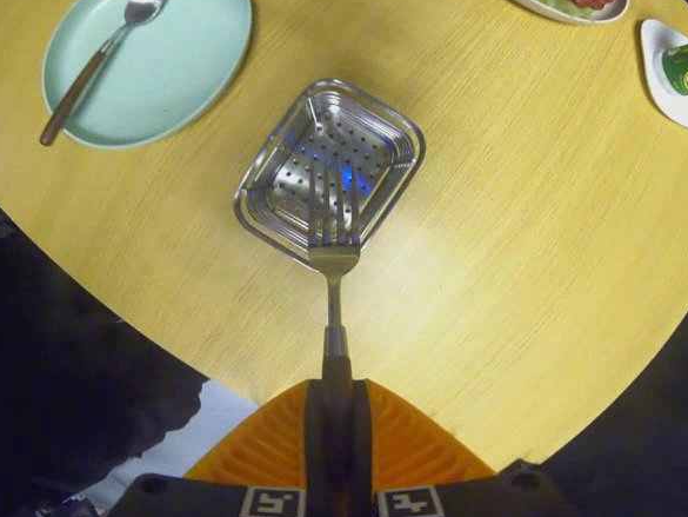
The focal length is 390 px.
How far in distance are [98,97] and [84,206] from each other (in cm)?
11.6

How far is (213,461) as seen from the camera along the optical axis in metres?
0.085

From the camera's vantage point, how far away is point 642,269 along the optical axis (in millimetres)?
309

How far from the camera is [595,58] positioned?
262 mm

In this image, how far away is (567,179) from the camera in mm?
291

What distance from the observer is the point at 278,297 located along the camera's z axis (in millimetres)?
311

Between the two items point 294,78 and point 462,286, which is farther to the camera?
point 462,286

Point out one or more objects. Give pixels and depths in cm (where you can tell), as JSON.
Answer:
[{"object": "cutlery holder", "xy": [331, 170]}, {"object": "small white dish", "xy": [680, 107]}, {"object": "pale green plate", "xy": [202, 48], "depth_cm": 25.7}, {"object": "fork", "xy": [333, 266]}]

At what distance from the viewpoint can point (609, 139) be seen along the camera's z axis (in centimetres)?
28.1

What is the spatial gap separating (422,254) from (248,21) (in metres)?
0.255

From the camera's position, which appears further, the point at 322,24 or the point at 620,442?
the point at 620,442

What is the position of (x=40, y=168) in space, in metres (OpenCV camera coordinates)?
(-0.301, -0.095, 0.284)

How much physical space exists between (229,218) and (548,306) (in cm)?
29.3

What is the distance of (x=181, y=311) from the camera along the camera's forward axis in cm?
31.6

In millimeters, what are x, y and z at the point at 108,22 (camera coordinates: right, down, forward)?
(-222, -248, 243)

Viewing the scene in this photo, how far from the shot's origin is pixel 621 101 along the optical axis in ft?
0.891

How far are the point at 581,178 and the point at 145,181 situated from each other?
0.381 meters

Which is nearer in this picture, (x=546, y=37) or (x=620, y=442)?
(x=546, y=37)
